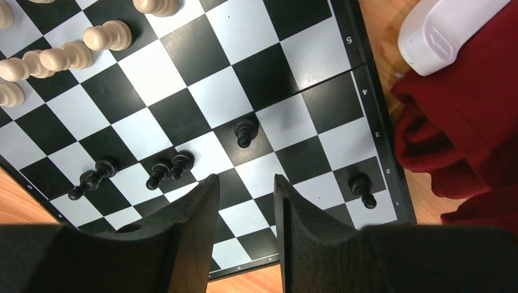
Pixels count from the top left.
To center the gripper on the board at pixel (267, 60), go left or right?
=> right
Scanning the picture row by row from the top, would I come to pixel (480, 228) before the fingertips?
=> no
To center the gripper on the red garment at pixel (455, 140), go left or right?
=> right
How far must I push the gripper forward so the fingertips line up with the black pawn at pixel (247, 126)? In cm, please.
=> around 3.7 cm
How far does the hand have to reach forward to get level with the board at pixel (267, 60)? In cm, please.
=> around 5.7 cm
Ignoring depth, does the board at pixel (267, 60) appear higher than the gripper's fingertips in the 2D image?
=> yes
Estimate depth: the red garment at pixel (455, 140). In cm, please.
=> around 13.1 cm
